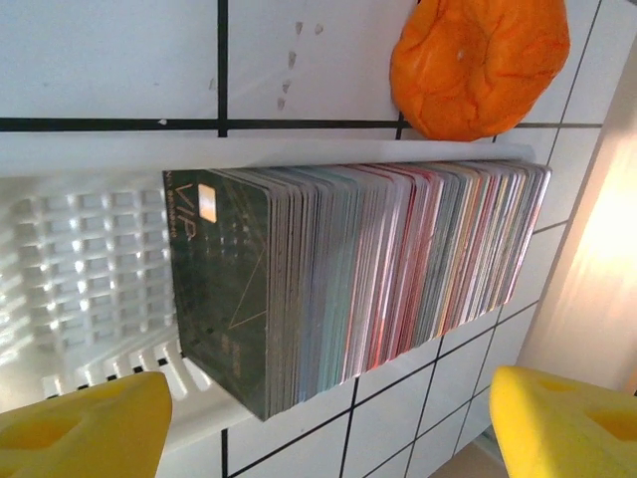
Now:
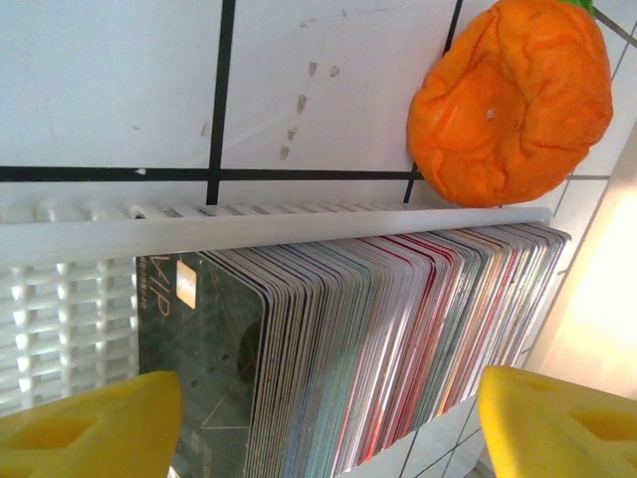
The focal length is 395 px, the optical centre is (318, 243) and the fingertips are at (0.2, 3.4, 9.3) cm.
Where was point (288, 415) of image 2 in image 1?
[299, 308]
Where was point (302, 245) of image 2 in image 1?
[300, 169]
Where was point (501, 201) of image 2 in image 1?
[475, 134]
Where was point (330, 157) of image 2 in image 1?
[323, 108]
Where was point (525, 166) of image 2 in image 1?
[491, 96]
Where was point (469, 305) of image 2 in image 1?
[454, 225]
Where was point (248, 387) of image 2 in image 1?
[262, 276]
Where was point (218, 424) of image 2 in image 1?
[242, 319]
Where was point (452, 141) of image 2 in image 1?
[429, 85]
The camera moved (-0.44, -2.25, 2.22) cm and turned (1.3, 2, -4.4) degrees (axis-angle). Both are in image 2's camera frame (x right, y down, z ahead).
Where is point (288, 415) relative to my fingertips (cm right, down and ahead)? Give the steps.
In image 1: (299, 308)
Lens distortion: small
Corrected for the turn = (299, 308) rotated by (-1.3, -2, 4.4) degrees = (280, 315)
Disparity in y = 315 − 415 = -100 px
Pixels from centre = 315 − 243 = 72 px
Depth = (focal length × move down − pixels from centre × move ahead) ÷ disparity = (395 × (-2.25) − 72 × 2.22) ÷ (-100) = (-888.75 − 159.84) ÷ (-100) = -1048.59 ÷ (-100) = 10.5 cm
Right of the camera = (x − centre x) × depth ÷ focal length = (288 − 318) × 10.5 ÷ 395 = -0.8 cm
Down from the camera = (y − centre y) × depth ÷ focal length = (415 − 243) × 10.5 ÷ 395 = 4.6 cm
From the fingertips = (right, down, depth) − fingertips = (-0.8, 4.6, 10.5) − (0.2, 3.4, 9.3) = (-1.0, 1.2, 1.2) cm
Would closing now pinch that exact spot? maybe
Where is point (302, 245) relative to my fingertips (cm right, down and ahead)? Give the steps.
In image 1: (300, 169)
Lens distortion: small
Corrected for the turn = (300, 169) rotated by (-1.3, -2, 4.4) degrees = (292, 176)
Disparity in y = 176 − 245 = -69 px
Pixels from centre = 176 − 243 = -67 px
Depth = (focal length × move down − pixels from centre × move ahead) ÷ disparity = (395 × (-2.25) − (-67) × 2.22) ÷ (-69) = (-888.75 − (-148.74)) ÷ (-69) = -740.01 ÷ (-69) = 10.7 cm
Right of the camera = (x − centre x) × depth ÷ focal length = (302 − 318) × 10.7 ÷ 395 = -0.4 cm
Down from the camera = (y − centre y) × depth ÷ focal length = (245 − 243) × 10.7 ÷ 395 = 0.1 cm
From the fingertips = (right, down, depth) − fingertips = (-0.4, 0.1, 10.7) − (0.2, 3.4, 9.3) = (-0.6, -3.3, 1.4) cm
Would closing now pinch that exact spot? no
